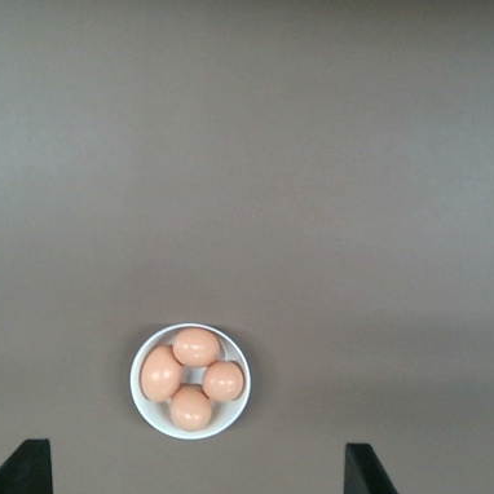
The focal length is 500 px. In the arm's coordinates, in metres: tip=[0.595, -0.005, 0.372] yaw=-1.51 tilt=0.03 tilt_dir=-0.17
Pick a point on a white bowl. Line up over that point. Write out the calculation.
White bowl: at (155, 411)
Where the gripper would land: (219, 297)
Gap right in the picture: about -0.067 m
Gap up in the picture: about -0.113 m
Picture right, in the arm's axes = (cos(yaw), sin(yaw)) = (cos(-1.51), sin(-1.51)) = (0.061, -0.998)
Picture up, in the arm's axes = (-sin(yaw), cos(yaw)) = (0.998, 0.061)
Move = gap right * picture right + gap up * picture up = -0.067 * (0.061, -0.998) + (-0.113) * (0.998, 0.061) = (-0.117, 0.060) m
Target = tip + move = (0.595, -0.005) + (-0.117, 0.060) = (0.478, 0.055) m
Length of the move = sqrt((-0.117)^2 + 0.060^2) = 0.131 m
Lined up before the move (within 0.02 m)? 0.131 >= 0.02, so no
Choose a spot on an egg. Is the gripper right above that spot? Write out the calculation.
Egg: at (161, 375)
Where the gripper would land: (219, 297)
Gap right in the picture: about -0.060 m
Gap up in the picture: about -0.073 m
Picture right, in the arm's axes = (cos(yaw), sin(yaw)) = (cos(-1.51), sin(-1.51)) = (0.061, -0.998)
Picture up, in the arm's axes = (-sin(yaw), cos(yaw)) = (0.998, 0.061)
Move = gap right * picture right + gap up * picture up = -0.060 * (0.061, -0.998) + (-0.073) * (0.998, 0.061) = (-0.077, 0.055) m
Target = tip + move = (0.595, -0.005) + (-0.077, 0.055) = (0.518, 0.050) m
Length of the move = sqrt((-0.077)^2 + 0.055^2) = 0.095 m
Lined up (within 0.02 m)? 0.095 >= 0.02, so no
